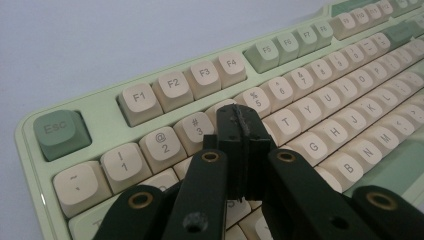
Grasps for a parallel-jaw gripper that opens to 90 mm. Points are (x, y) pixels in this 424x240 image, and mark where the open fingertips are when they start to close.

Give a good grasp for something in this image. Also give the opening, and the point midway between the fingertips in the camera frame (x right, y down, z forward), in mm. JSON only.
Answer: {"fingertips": [[12, 149], [109, 122]], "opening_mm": 40, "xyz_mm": [-67, 7, 98]}

